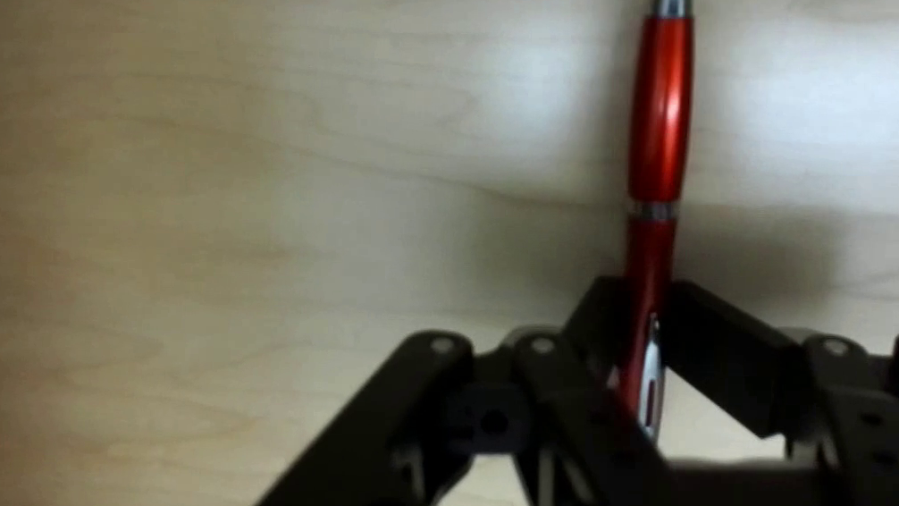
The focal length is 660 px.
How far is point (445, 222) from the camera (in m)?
0.156
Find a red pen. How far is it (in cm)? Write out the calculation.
Position in the image: (662, 89)
Edge pixels: (628, 182), (681, 187)
Size in pixels = √((681 − 628)² + (187 − 182)²) = 53 px
Actual size ≈ 1.1 cm
Depth = focal length × actual size / size in pixels = 660 × 1.1 / 53 = 13.7 cm
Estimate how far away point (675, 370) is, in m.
0.151
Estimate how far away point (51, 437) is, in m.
0.194
